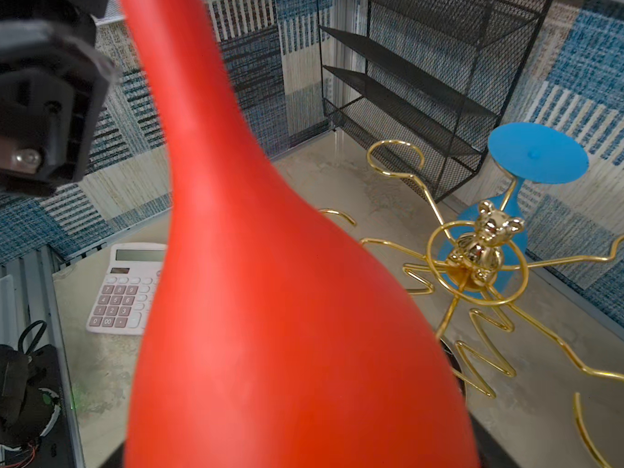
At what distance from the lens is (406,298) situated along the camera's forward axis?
2.75 inches

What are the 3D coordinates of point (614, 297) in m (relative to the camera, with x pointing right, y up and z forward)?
(0.479, -0.093, 0.499)

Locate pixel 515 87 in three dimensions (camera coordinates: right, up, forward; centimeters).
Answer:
(28.9, 19.5, 43.9)

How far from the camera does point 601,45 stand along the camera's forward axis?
379mm

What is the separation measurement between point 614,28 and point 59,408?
2.772 ft

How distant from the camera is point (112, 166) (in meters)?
0.601

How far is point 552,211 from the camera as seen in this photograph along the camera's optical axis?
1.710 ft

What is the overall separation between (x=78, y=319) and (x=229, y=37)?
0.543 metres

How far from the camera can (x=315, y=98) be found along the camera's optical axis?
2.612 feet

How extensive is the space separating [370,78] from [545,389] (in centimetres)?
60.8

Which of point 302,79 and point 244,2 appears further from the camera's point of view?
point 302,79

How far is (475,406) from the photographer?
1.407 feet

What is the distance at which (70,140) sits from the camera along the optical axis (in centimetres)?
10.3

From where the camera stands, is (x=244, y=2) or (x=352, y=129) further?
(x=352, y=129)

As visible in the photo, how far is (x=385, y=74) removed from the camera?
66.2cm

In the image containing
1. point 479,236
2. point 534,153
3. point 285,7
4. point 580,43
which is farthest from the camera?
point 285,7

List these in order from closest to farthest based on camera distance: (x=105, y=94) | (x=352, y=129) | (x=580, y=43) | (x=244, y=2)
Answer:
(x=105, y=94) < (x=580, y=43) < (x=244, y=2) < (x=352, y=129)

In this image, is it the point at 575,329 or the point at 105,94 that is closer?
the point at 105,94

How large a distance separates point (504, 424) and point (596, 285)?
281 millimetres

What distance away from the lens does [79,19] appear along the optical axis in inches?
5.03

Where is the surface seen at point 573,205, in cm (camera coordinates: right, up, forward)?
(40.9, 4.2, 49.0)

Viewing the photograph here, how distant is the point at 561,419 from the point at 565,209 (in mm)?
291

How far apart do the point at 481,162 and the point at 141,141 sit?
0.641 m
